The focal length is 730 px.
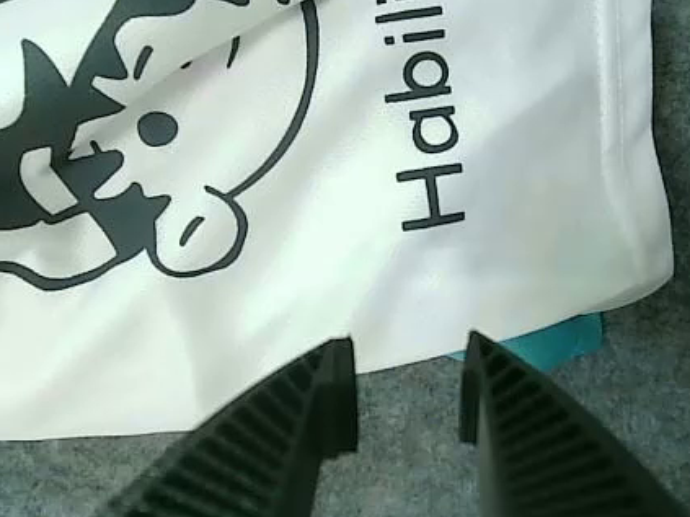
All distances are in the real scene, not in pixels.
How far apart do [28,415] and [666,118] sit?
0.23 metres

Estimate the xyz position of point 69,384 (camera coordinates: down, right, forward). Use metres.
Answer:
(0.037, -0.081, 0.225)

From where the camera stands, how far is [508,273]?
0.670 feet

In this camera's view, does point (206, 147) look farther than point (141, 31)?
Yes

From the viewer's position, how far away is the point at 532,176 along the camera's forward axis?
20.3cm

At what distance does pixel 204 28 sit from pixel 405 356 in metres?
0.10

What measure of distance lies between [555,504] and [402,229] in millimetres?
119

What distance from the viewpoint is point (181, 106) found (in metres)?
0.21

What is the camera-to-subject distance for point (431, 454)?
0.818 feet

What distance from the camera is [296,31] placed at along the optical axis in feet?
0.66

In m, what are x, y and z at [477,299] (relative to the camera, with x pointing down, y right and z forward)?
(0.011, 0.037, 0.205)

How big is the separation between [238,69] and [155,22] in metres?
0.03

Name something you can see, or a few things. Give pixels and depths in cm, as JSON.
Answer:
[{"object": "white shirt", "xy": [207, 118], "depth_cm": 20.7}]

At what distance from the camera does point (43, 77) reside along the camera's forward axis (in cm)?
18.6

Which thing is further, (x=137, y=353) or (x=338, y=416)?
(x=137, y=353)

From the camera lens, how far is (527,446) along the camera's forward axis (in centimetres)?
10.0

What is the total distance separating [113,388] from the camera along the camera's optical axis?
0.23 meters

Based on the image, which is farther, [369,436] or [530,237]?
[369,436]
